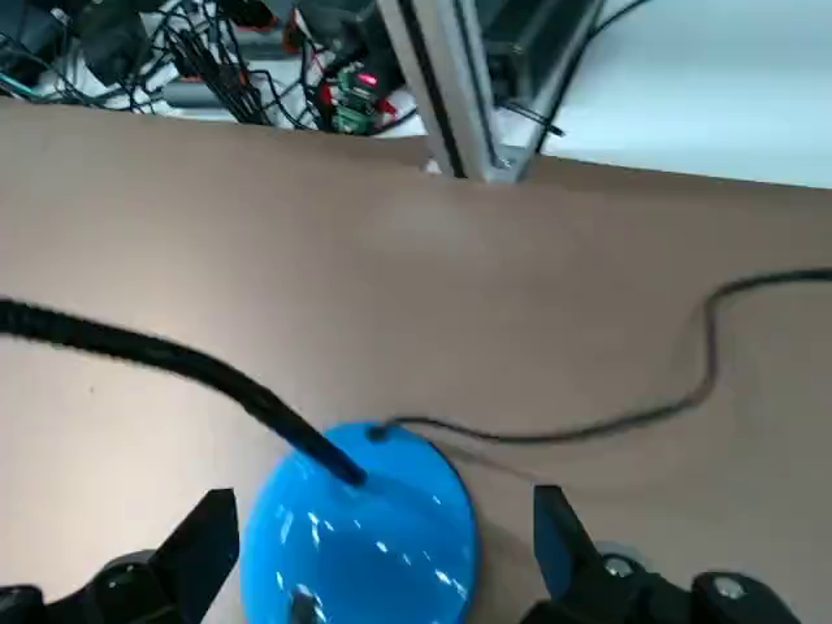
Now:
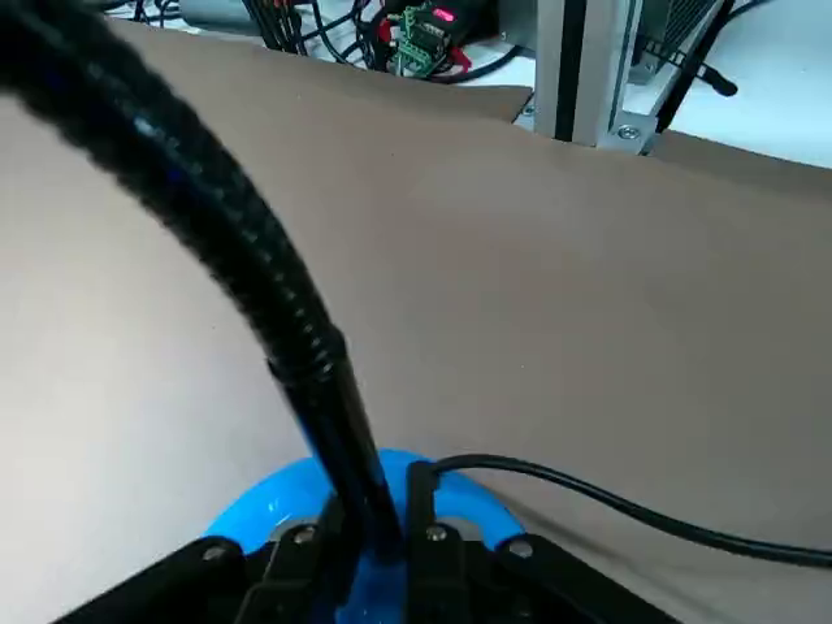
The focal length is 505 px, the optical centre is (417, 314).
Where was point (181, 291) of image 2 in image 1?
[210, 337]
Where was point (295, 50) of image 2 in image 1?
[259, 120]
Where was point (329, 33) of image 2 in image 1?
[284, 100]
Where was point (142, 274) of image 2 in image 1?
[180, 329]
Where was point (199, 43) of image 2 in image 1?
[184, 126]
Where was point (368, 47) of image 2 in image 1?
[315, 112]
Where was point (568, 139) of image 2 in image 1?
[464, 176]
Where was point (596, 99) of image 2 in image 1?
[471, 152]
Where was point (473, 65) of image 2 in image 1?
[399, 111]
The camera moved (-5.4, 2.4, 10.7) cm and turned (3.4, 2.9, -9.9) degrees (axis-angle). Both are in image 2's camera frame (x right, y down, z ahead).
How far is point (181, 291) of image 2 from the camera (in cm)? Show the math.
Same point in image 1: (210, 337)
Lens distortion: small
Corrected for the turn = (210, 337) rotated by (-3.4, -2.9, 9.9) degrees = (176, 329)
Parallax in y = 329 - 291 = 38 px
Pixels from centre = 329 - 314 = 15 px
Depth = (focal length * move down - pixels from centre * move ahead) / parallax = (505 * 2.4 - 15 * 10.7) / 38 = (1212 - 160.5) / 38 = 1051.5 / 38 = 27.7 cm
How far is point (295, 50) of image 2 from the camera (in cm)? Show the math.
Same point in image 1: (259, 120)
Lens distortion: small
Corrected for the turn = (259, 120) rotated by (-3.4, -2.9, 9.9) degrees = (268, 125)
Parallax in y = 125 - 50 = 75 px
Pixels from centre = 125 - 314 = -189 px
Depth = (focal length * move down - pixels from centre * move ahead) / parallax = (505 * 2.4 - (-189) * 10.7) / 75 = (1212 - (-2022.3)) / 75 = 3234.3 / 75 = 43.1 cm
